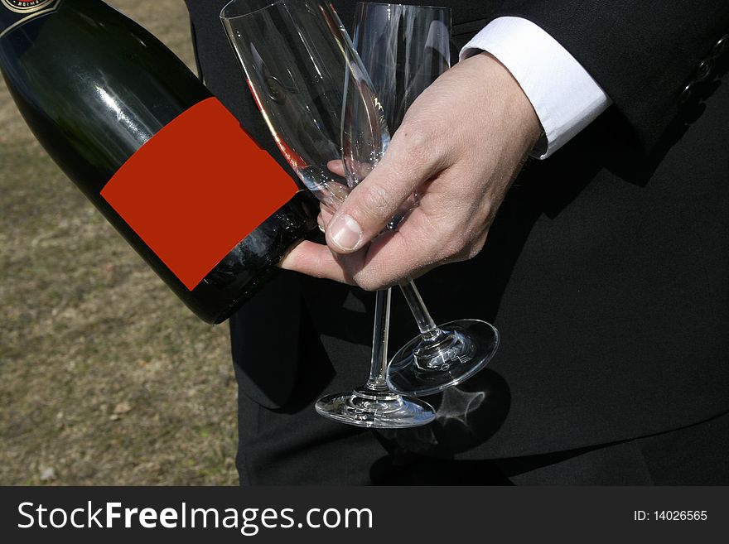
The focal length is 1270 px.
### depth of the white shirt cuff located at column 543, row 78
around 64.0 cm

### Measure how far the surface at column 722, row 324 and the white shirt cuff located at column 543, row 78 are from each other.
around 21.0 cm

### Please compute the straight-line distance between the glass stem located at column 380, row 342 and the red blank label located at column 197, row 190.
around 15.5 cm

